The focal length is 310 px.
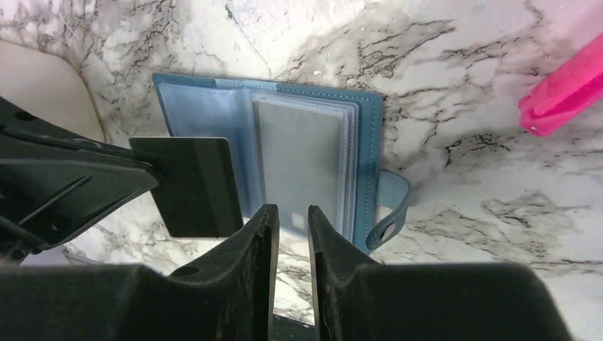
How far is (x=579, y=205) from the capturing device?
0.121 m

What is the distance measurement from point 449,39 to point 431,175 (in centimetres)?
6.1

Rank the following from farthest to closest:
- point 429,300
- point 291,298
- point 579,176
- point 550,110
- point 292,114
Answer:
point 291,298 → point 292,114 → point 579,176 → point 550,110 → point 429,300

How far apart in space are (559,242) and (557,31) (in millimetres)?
87

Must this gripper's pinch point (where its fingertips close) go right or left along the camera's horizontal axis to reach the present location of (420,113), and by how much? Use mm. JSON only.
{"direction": "right", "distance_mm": 57}

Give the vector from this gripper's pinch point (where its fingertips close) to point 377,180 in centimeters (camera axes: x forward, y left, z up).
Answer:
(1.4, -4.4, 1.5)

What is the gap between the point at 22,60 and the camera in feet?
0.811

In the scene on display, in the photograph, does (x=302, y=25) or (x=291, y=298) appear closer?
(x=302, y=25)

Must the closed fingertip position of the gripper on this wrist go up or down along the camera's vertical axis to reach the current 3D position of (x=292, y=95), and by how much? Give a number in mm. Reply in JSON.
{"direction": "up", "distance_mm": 59}

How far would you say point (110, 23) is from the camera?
0.218 metres

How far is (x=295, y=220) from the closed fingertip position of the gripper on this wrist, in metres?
0.052

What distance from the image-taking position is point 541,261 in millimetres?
139

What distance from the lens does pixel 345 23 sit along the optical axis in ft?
0.440

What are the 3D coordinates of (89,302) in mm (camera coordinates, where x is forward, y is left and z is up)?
(31, 22, -13)

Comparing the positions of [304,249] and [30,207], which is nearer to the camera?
[30,207]

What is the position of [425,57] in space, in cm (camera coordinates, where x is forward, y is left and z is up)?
(12.4, -5.0, 4.6)

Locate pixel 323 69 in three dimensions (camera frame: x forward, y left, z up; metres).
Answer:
(0.150, -0.010, 0.050)

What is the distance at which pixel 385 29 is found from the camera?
5.00 inches

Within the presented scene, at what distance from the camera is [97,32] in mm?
232

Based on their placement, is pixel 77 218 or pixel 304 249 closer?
pixel 77 218

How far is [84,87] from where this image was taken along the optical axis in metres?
0.282

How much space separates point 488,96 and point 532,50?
0.020 meters

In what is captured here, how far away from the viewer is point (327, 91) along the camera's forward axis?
15.3cm

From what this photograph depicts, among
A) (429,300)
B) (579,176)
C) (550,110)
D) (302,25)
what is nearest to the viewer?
(429,300)

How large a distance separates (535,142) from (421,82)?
0.049 m

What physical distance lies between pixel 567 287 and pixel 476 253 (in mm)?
38

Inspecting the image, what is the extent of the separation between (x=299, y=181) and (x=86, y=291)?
0.153m
